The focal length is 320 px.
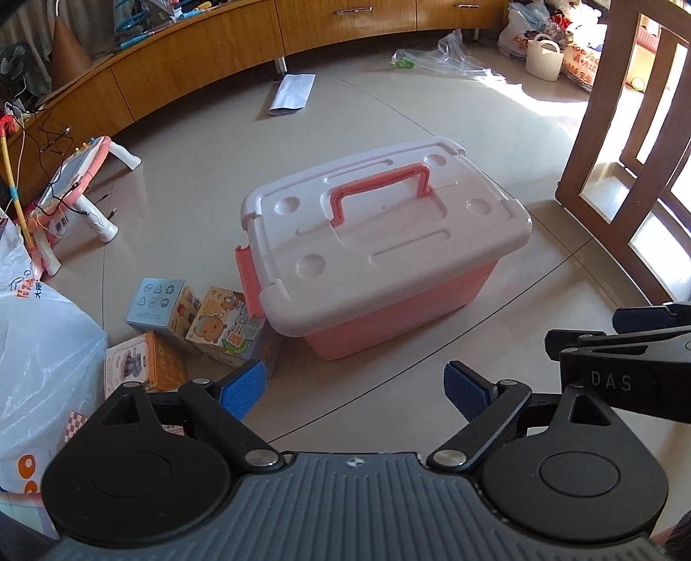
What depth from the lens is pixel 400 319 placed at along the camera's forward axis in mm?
353

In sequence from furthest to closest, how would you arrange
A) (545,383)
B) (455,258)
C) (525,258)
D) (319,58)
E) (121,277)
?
(319,58), (121,277), (525,258), (545,383), (455,258)

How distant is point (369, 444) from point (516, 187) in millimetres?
519

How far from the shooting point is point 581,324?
38.5 cm

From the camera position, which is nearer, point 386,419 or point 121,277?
point 386,419

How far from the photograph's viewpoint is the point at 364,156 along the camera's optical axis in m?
0.357

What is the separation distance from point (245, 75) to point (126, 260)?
91.9cm

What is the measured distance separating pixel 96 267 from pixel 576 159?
96.7 centimetres

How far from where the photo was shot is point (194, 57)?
0.663 meters

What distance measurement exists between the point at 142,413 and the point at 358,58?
1278mm

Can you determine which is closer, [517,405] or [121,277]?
[517,405]

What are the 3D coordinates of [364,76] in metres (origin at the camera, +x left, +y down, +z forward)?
(-0.035, -0.681, 0.872)

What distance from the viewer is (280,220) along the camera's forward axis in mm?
312

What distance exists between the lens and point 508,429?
0.235ft

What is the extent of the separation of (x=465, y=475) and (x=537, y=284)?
1.492ft

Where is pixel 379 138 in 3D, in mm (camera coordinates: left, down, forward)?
(-58, -328, 653)

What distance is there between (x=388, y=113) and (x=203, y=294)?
1.980 feet

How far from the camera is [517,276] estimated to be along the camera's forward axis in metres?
0.439

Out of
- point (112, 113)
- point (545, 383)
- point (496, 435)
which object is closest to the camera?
point (496, 435)

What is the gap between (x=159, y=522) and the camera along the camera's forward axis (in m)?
0.036

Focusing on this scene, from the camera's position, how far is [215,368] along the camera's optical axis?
15.89 inches

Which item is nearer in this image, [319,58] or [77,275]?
[77,275]

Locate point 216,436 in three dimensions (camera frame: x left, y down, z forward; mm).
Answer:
(33, 36, 67)
